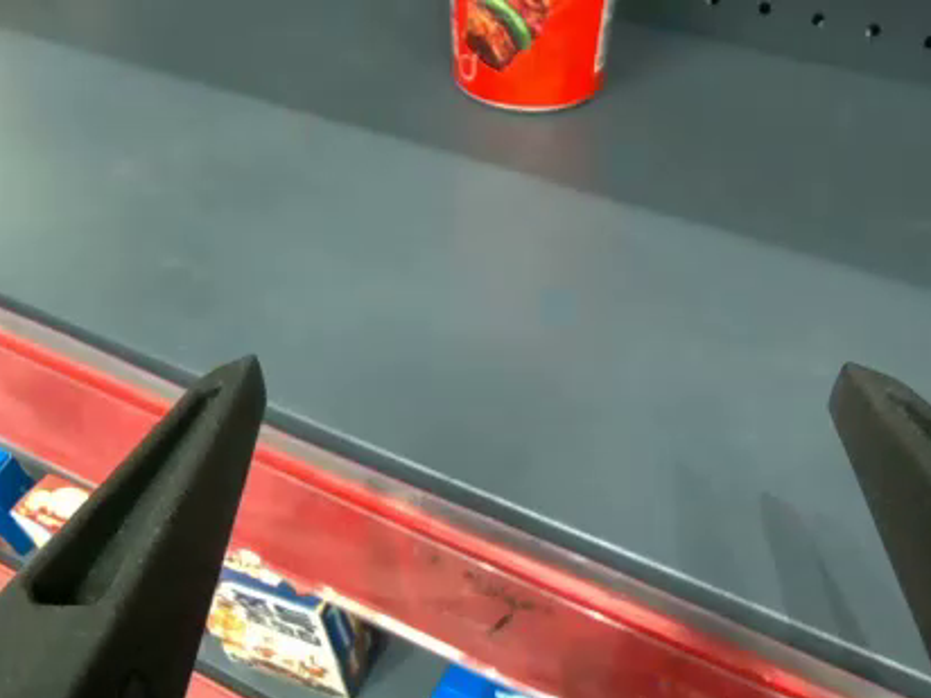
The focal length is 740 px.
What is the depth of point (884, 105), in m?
0.32
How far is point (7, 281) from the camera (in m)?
0.22
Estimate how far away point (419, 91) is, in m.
0.30
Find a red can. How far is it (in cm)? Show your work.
Location: (527, 41)
Edge pixels: (455, 55), (604, 55)
Apparent span = 604 - 455 = 149 px
True span: about 6.0 cm
Distance = focal length * true span / apparent span = 740 * 6.0 / 149 = 29.8 cm
